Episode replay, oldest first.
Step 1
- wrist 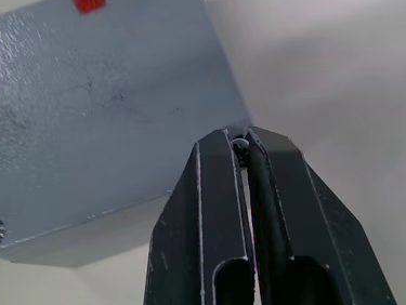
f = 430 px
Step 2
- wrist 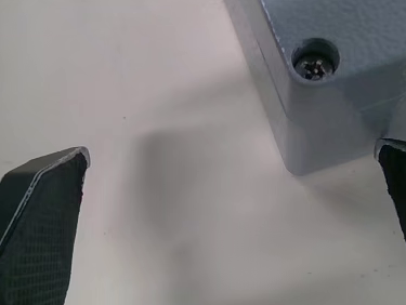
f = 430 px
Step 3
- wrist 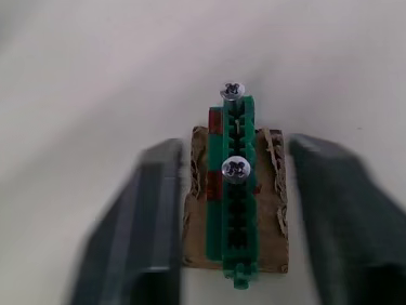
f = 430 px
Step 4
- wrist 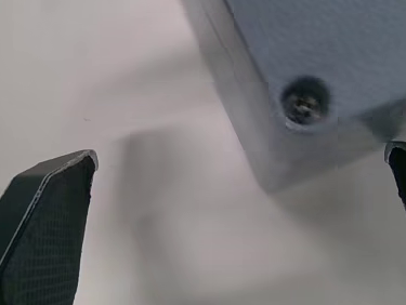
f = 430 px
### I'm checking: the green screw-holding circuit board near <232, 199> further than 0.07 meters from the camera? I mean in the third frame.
yes

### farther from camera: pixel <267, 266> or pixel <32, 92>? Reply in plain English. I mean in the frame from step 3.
Ranking pixel <267, 266> and pixel <32, 92> by depth, the farther comes out as pixel <32, 92>.

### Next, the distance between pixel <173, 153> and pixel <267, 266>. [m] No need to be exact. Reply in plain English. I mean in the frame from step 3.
As the crow flies, pixel <173, 153> to pixel <267, 266> is 0.04 meters.

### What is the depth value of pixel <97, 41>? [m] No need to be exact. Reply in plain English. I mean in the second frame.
The camera sees pixel <97, 41> at a depth of 0.15 meters.

